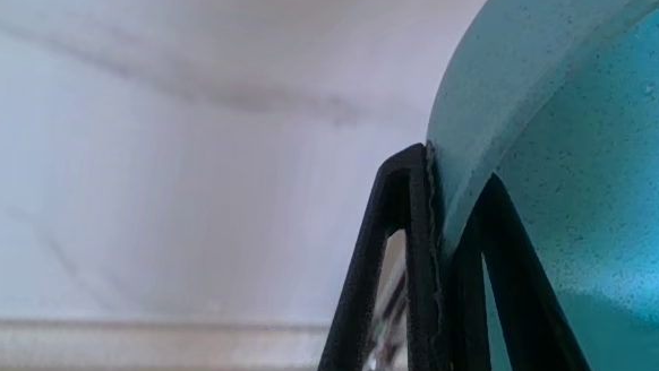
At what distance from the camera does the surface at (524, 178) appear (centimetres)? ~15.9 centimetres
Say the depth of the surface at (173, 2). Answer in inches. ~16.3 inches
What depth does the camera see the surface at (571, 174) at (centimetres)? ~16.0 centimetres
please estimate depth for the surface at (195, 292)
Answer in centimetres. ~56.0 centimetres
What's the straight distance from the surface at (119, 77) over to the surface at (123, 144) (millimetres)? ~48 millimetres
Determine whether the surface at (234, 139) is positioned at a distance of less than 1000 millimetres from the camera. yes
